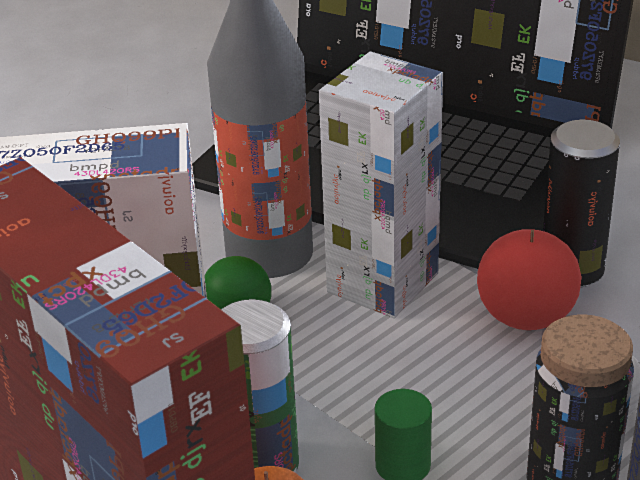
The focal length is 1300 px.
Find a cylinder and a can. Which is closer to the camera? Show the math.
Cylinder: at (403, 435), depth ≈ 87.1 cm
Can: at (582, 192), depth ≈ 100.9 cm
Comparison: 87.1 < 100.9
Closer to the camera: cylinder
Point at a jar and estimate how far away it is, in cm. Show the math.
Position in the image: (580, 400)
Edges: (533, 395), (628, 403)
Apparent span = √((628 − 533)² + (403 − 395)²) = 95 px
Real span ≈ 6.0 cm
Distance = focal length × real span ÷ apparent span = 1300 × 6.0 ÷ 95 = 82.1 cm
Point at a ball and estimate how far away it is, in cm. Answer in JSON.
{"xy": [236, 281], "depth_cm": 100.8}
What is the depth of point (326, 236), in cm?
104.0
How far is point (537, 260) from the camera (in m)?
0.985
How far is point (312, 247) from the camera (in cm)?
111.7
